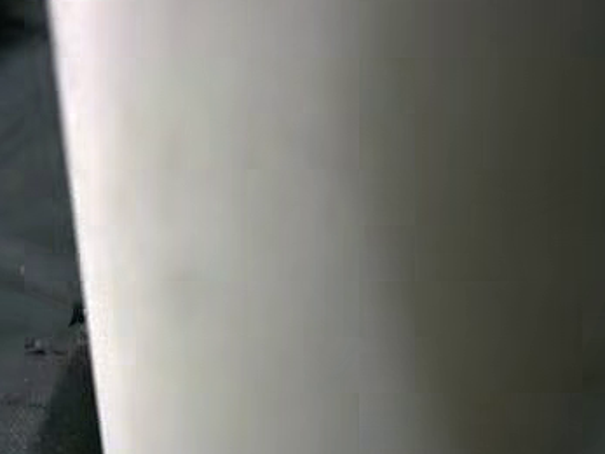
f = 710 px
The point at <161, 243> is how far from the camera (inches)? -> Roughly 2.3 inches.
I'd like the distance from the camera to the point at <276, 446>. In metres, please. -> Roughly 0.060 metres.
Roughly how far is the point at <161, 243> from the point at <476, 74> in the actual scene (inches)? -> Roughly 1.1 inches.
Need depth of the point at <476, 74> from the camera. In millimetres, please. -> Roughly 50 millimetres.
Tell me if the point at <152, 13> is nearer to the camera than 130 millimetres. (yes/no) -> Yes.
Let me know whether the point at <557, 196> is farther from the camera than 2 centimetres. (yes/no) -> Yes.
